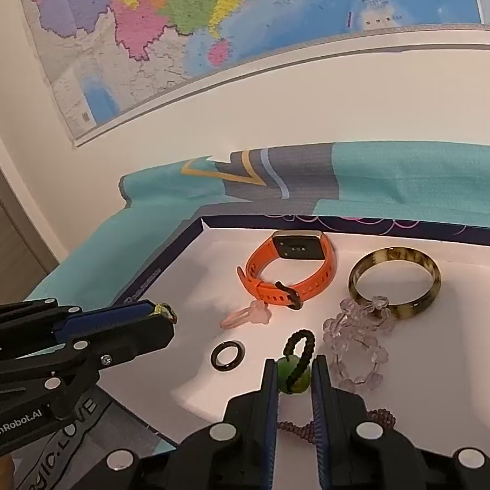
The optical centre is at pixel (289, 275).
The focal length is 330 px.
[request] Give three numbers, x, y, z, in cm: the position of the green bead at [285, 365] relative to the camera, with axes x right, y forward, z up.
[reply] (-0.2, 12.3, -3.0)
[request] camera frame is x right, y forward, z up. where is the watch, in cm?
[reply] (-0.5, 25.5, 3.4)
